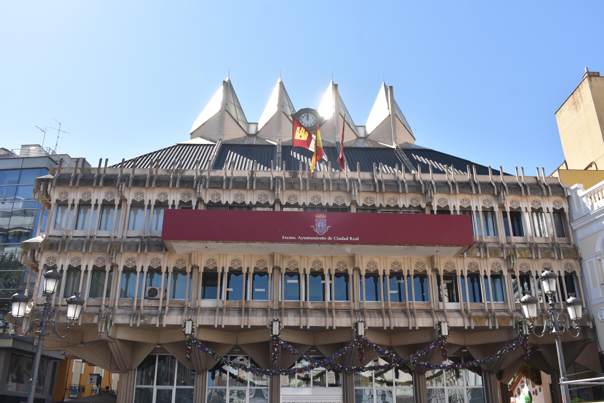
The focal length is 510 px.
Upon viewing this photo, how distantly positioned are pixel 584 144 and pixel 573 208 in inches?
370

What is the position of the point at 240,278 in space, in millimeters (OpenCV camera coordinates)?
(-3243, 4025, 26781)

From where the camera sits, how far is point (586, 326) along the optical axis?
26062 mm

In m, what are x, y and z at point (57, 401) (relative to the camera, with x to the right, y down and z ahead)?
(-19.12, 15.65, 39.88)

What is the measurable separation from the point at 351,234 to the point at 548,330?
1068cm

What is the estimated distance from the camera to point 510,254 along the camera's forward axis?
26938mm

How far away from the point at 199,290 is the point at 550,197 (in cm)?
1987

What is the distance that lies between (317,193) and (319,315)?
22.0 ft

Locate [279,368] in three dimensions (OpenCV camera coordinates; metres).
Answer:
(-1.20, 8.79, 26.86)

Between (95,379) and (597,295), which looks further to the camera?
(95,379)

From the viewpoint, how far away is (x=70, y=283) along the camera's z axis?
1029 inches

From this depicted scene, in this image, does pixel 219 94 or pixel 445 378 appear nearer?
pixel 445 378

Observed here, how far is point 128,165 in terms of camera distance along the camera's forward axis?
101 feet

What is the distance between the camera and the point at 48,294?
1586 cm

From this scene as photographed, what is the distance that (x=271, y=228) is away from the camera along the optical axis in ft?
82.8

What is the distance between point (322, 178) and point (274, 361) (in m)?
10.1

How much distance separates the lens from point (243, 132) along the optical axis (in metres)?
38.6

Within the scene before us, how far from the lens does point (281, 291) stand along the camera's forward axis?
1037 inches

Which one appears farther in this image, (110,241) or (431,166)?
(431,166)

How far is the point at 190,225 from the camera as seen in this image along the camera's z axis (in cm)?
2491

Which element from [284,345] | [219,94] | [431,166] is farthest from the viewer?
[219,94]

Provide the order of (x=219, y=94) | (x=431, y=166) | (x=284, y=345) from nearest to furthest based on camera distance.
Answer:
(x=284, y=345) → (x=431, y=166) → (x=219, y=94)

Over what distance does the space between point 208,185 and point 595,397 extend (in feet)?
72.2
